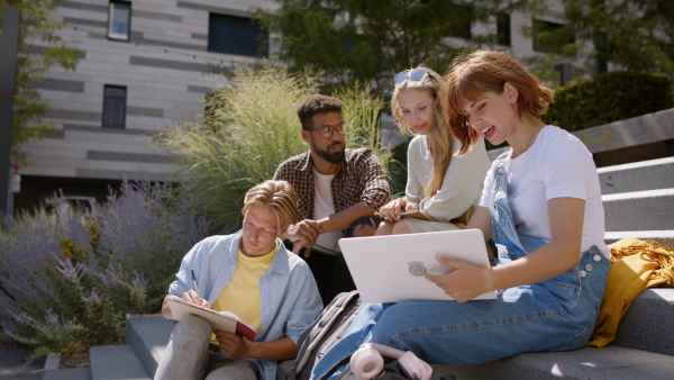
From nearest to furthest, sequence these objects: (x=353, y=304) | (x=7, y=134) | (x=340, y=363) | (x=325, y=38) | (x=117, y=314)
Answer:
(x=340, y=363)
(x=353, y=304)
(x=117, y=314)
(x=7, y=134)
(x=325, y=38)

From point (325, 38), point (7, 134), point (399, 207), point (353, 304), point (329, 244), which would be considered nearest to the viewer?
point (353, 304)

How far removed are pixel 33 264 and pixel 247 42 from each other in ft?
47.0

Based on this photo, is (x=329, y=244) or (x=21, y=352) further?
(x=21, y=352)

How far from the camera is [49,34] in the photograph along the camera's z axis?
14094 mm

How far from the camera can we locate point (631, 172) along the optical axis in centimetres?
389

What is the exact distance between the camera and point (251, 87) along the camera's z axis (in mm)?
5965

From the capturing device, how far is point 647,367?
1.77 metres

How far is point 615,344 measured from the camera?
217 centimetres

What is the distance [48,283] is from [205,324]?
301 centimetres

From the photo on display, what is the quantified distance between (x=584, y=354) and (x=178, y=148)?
17.1ft

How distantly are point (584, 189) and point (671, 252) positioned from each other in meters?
0.81

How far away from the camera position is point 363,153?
12.7ft

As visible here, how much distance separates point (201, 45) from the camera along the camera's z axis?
18391 mm

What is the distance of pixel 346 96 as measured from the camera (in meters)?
6.05

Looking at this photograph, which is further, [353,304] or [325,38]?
[325,38]

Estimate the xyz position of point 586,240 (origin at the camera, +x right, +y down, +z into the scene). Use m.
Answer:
(0.84, 0.17, 2.02)

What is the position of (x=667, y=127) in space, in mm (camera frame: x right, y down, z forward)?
(2733, -515, 4984)

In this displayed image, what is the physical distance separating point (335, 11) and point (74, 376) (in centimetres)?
857

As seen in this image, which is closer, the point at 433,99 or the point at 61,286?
the point at 433,99

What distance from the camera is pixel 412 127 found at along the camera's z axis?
311cm

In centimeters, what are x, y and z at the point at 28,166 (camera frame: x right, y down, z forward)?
(-864, -65, 1691)

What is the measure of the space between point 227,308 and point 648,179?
8.85 ft
